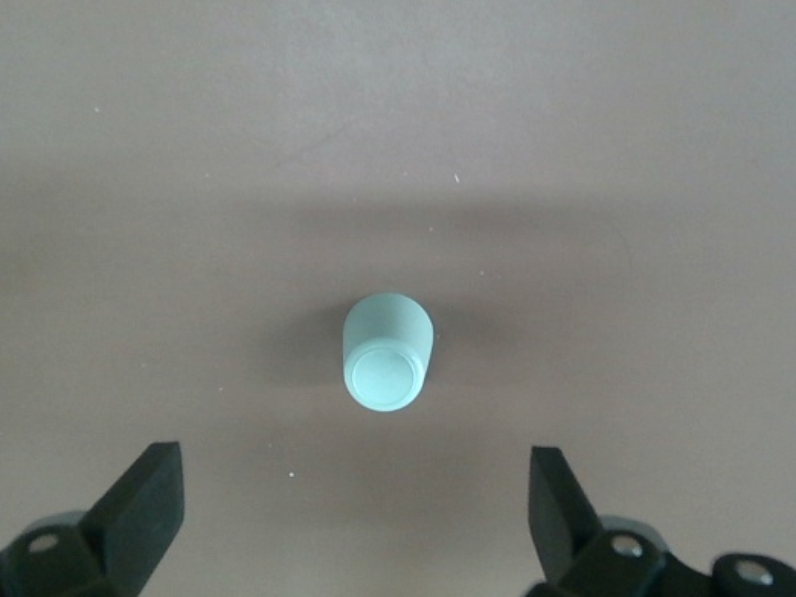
### The light blue cup is how far from the camera? (Unit: inches) Answer in JSON.
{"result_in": 16.3}

### What's the sideways correction so the jaws line up with the light blue cup? (Unit: inches) Answer in JSON. Count right as positive.
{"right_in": 0.2}

